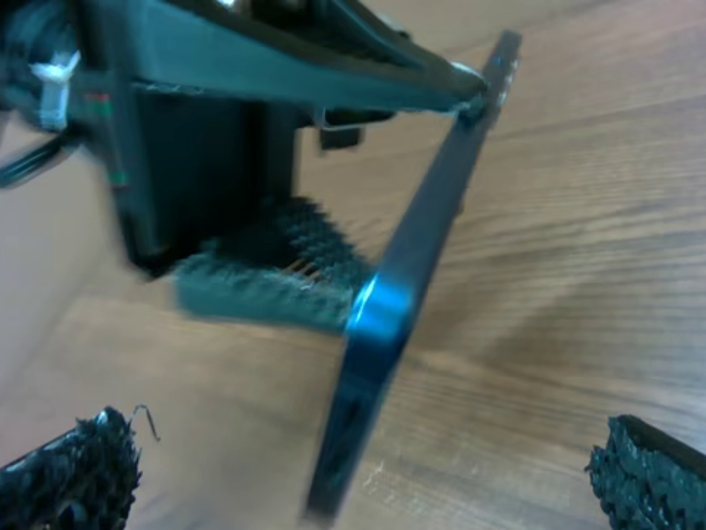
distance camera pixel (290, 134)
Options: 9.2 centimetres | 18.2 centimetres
18.2 centimetres
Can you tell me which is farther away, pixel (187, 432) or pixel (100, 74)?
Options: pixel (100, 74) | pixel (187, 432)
pixel (187, 432)
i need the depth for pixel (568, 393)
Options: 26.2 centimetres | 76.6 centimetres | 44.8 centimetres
26.2 centimetres
